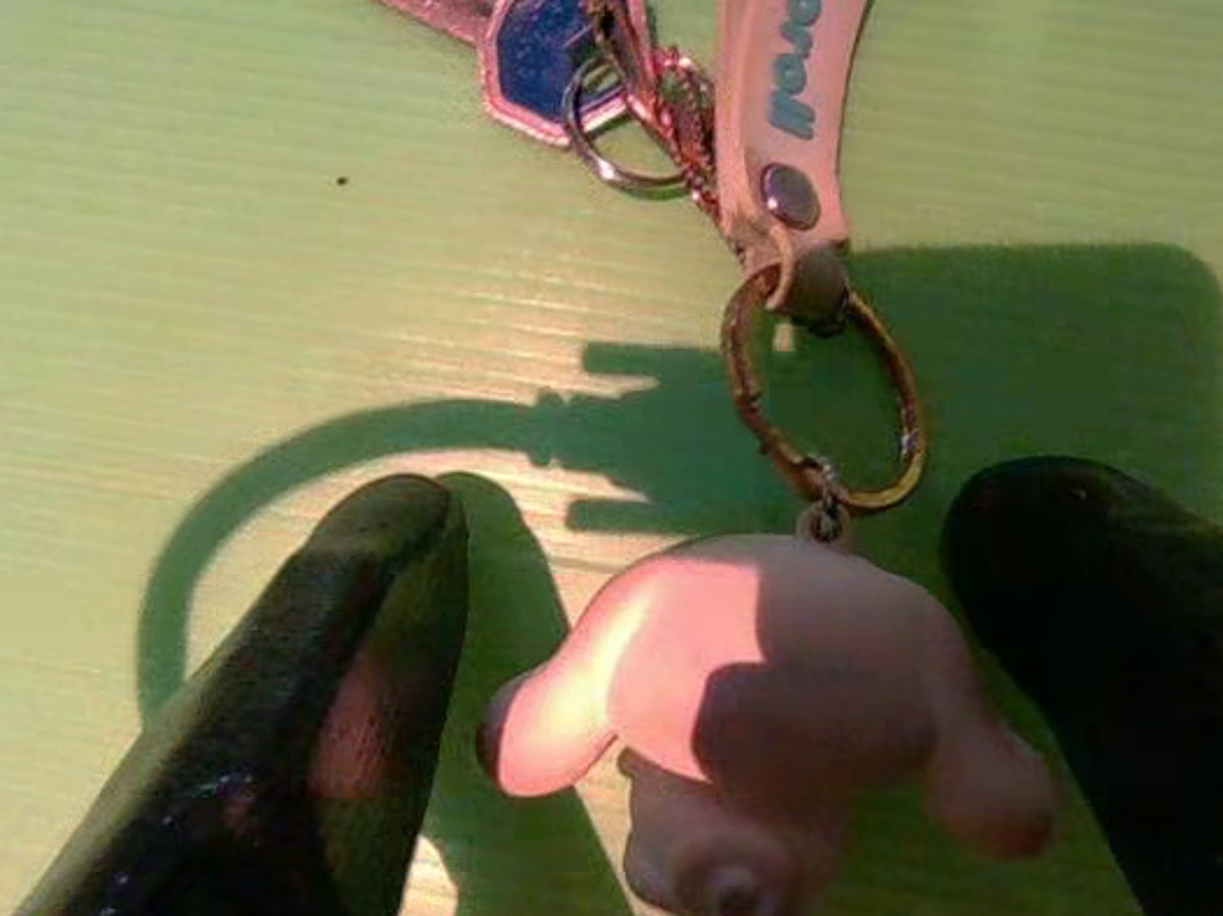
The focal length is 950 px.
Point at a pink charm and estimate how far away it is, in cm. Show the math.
Pixel: (766, 719)
Endpoints: (690, 542), (813, 898)
Apparent span = √((813 − 690)² + (898 − 542)²) = 377 px
True span ≈ 3.4 cm
Distance from the camera = focal length × true span ÷ apparent span = 950 × 3.4 ÷ 377 = 8.6 cm
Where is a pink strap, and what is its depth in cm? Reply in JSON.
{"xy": [787, 22], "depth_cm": 9.6}
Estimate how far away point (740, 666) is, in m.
0.081
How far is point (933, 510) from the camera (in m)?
0.106
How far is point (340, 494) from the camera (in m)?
0.111
